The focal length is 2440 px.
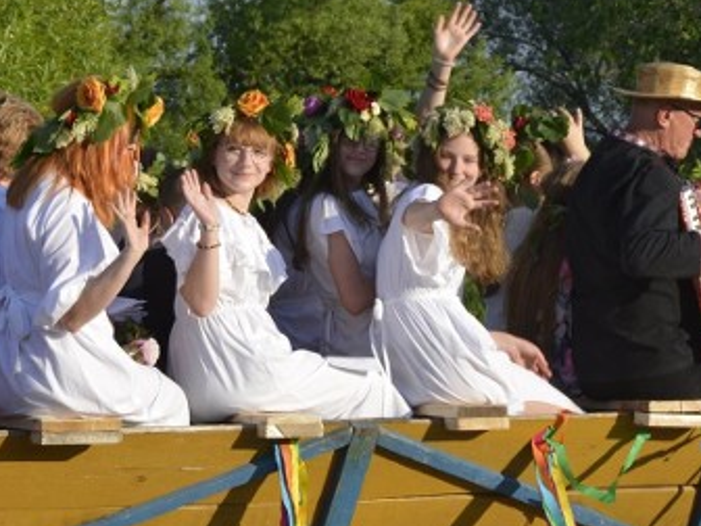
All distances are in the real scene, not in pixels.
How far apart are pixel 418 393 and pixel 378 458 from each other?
2.53ft

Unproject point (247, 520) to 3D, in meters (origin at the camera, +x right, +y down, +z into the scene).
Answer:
(-0.27, 0.67, 6.33)

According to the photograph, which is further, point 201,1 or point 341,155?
point 201,1

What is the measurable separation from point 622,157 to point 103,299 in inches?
66.9

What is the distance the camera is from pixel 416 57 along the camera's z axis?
127 feet

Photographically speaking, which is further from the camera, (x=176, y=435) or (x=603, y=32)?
(x=603, y=32)

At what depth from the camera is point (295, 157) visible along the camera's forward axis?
732 centimetres

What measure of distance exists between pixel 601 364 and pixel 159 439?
1.51 metres

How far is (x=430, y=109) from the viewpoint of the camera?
7.34m

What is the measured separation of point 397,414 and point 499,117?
3.48 feet

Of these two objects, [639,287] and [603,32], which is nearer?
[639,287]

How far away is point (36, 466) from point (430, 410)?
1.10m

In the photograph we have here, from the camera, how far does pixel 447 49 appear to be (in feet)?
24.5

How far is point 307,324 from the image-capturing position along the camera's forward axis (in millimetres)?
7664

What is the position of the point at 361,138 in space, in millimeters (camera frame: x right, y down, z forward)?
(34, -374, 7364)

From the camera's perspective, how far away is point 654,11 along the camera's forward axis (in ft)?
61.3

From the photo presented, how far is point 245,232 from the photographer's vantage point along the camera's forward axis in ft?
23.1

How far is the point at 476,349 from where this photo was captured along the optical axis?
712 centimetres

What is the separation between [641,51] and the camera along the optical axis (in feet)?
61.5

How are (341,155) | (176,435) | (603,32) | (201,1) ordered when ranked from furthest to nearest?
(201,1) → (603,32) → (341,155) → (176,435)

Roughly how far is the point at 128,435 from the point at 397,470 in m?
0.77

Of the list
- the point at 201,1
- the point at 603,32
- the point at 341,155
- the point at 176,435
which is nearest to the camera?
the point at 176,435

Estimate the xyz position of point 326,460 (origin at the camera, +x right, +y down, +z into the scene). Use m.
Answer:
(-0.06, 0.52, 6.41)
